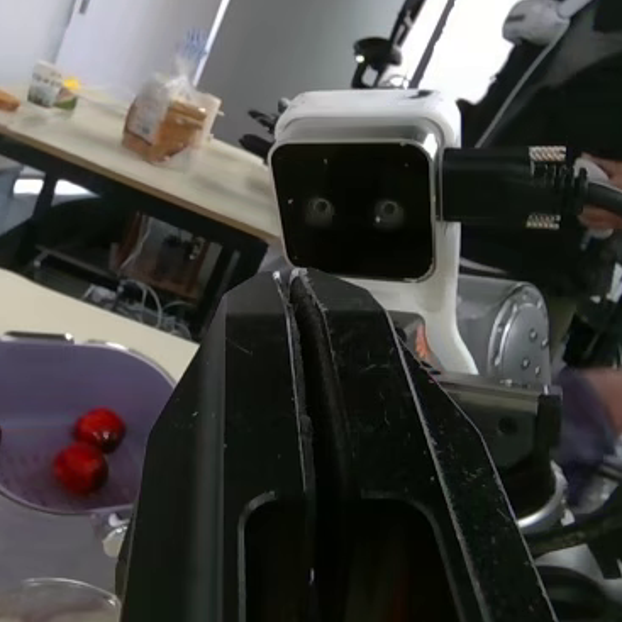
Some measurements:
From the viewpoint of this photo, the red cherry @ 78,466 is 391 millimetres away.
The real width of the red cherry @ 78,466 is roughly 31 millimetres.
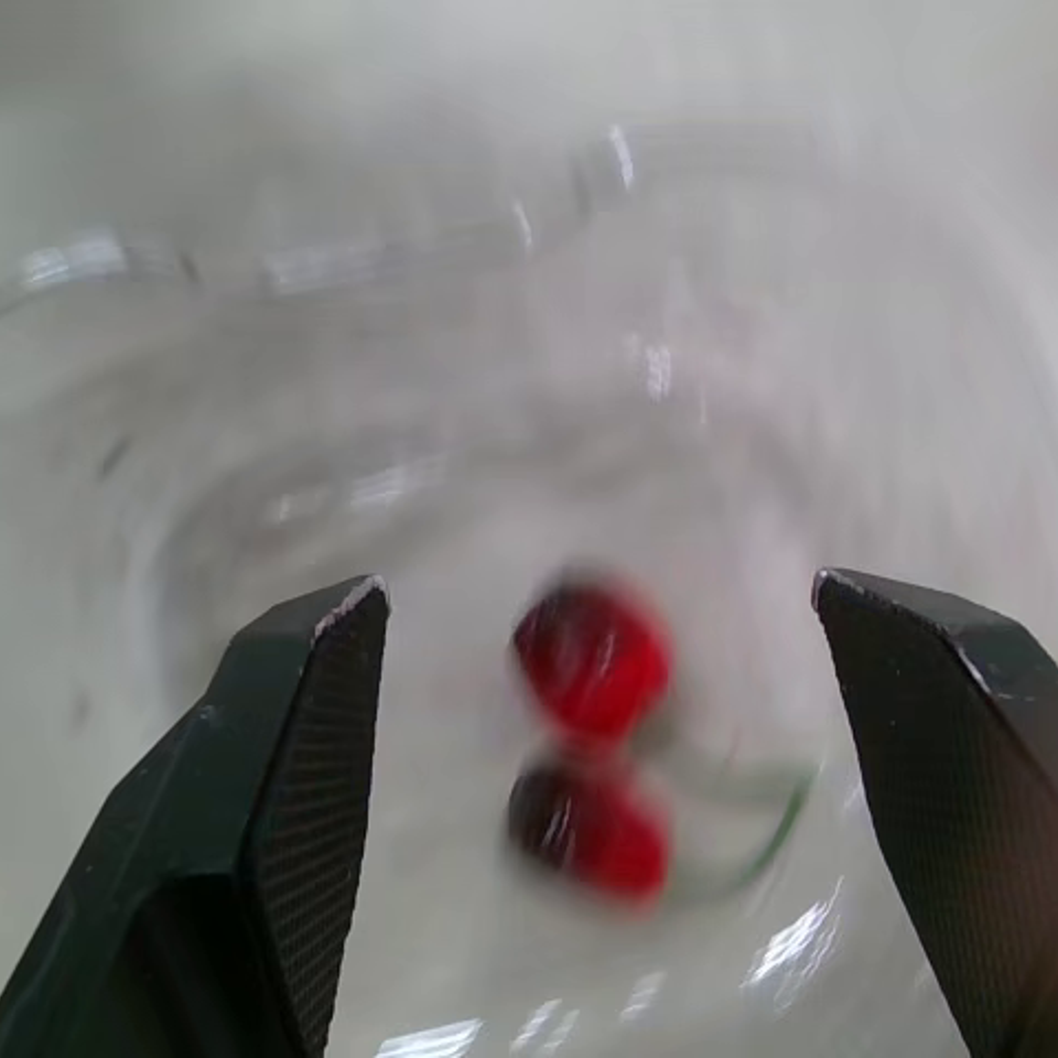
From the viewpoint of this photo, the red cherry @ 594,651 is 181 millimetres away.
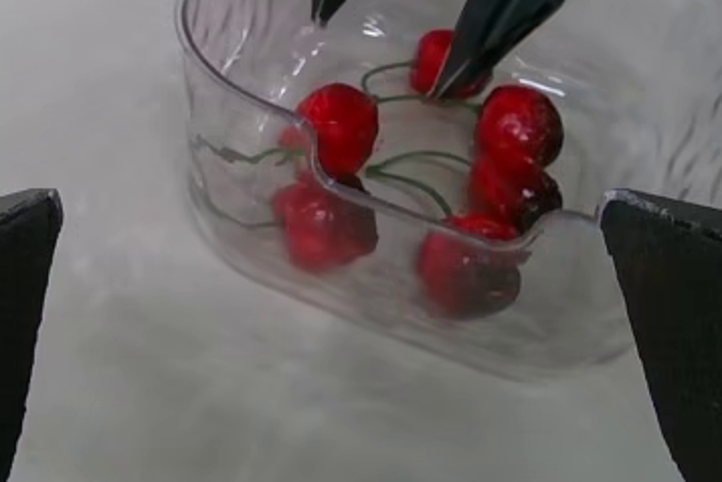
From the viewpoint of this photo, the stem @ 371,171 is 279 millimetres away.
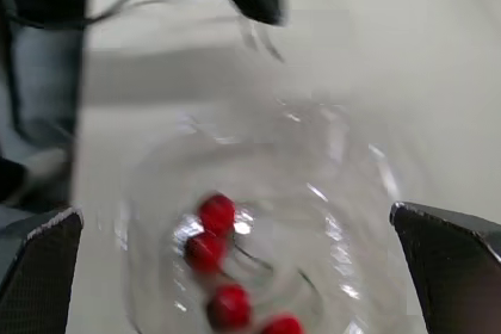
From the viewpoint of this photo, the red cherry @ 229,311 is 303 millimetres away.
